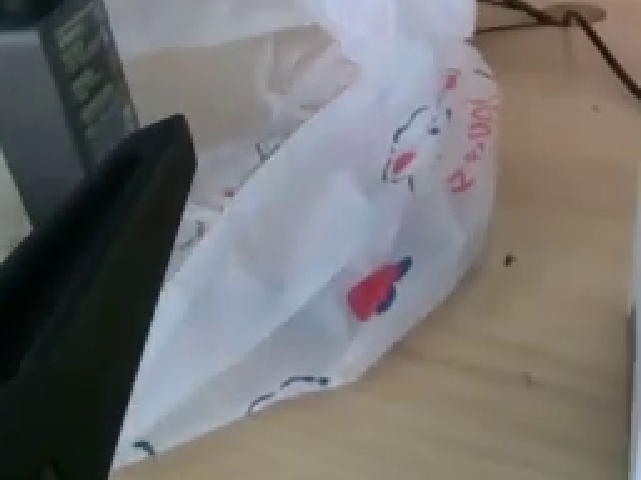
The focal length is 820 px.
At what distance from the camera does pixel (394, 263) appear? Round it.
About 30 cm.

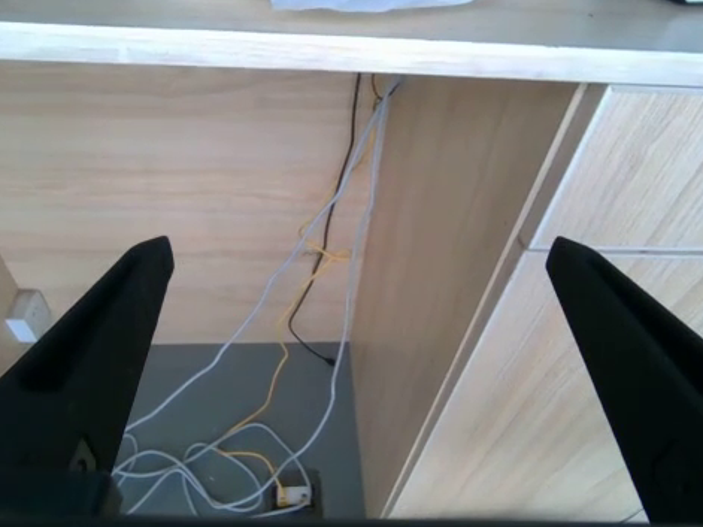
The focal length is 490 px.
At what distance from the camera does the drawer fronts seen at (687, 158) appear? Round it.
About 33 cm.

